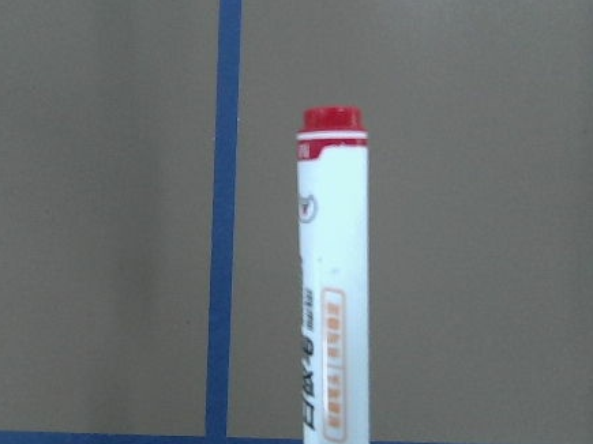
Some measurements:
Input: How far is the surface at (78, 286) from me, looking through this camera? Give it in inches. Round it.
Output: 11 in
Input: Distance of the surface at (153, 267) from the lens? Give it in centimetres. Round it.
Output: 29 cm
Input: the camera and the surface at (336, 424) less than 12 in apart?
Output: Yes
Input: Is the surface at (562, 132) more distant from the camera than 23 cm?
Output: Yes
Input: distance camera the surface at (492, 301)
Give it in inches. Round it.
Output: 11 in
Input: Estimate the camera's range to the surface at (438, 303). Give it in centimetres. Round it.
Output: 29 cm
